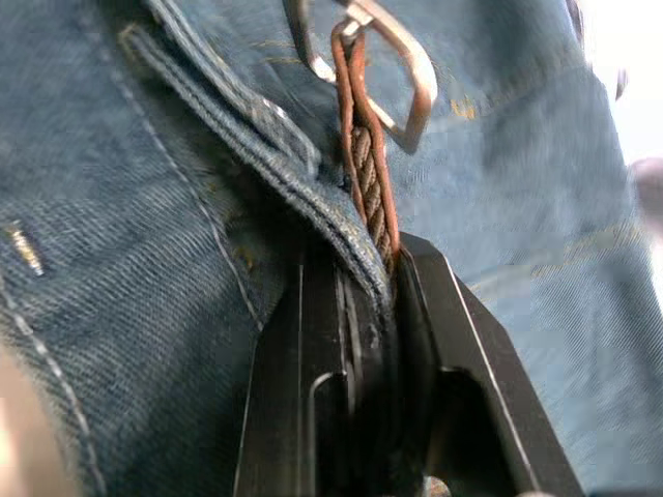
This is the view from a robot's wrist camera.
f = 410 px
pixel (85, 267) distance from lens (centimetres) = 7.0
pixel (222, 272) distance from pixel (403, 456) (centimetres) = 4.9
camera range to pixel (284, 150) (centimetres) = 7.7
